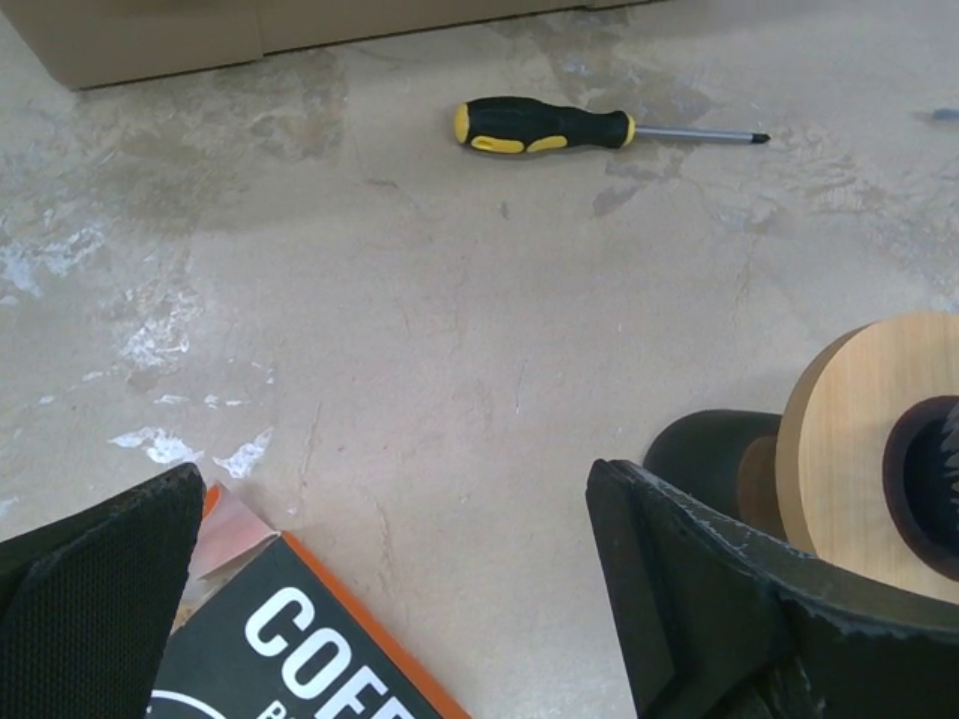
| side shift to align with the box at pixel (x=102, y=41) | left by 152 millimetres |
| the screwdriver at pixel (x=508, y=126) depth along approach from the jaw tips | 244 millimetres |
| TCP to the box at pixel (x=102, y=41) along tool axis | 235 millimetres |
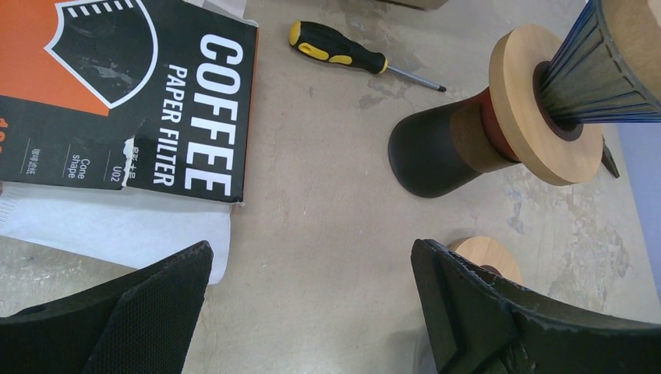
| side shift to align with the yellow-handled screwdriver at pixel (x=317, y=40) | left by 7 millimetres |
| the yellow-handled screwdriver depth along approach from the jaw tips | 212 millimetres |
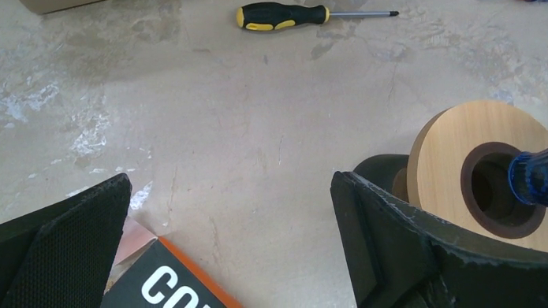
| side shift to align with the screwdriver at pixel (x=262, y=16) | right by 17 millimetres |
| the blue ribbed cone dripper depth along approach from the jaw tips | 14 millimetres |
